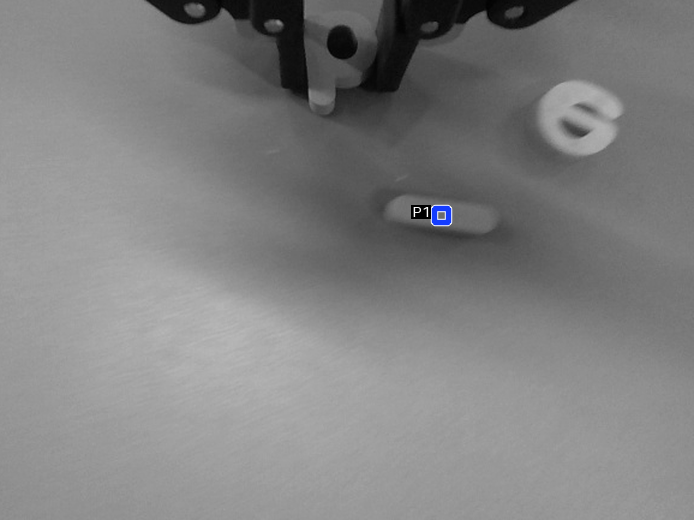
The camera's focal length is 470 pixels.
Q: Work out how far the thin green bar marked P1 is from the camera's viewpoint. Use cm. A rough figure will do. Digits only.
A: 15
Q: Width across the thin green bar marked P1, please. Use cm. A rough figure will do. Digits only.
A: 1
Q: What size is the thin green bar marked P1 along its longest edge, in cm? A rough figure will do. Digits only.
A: 4
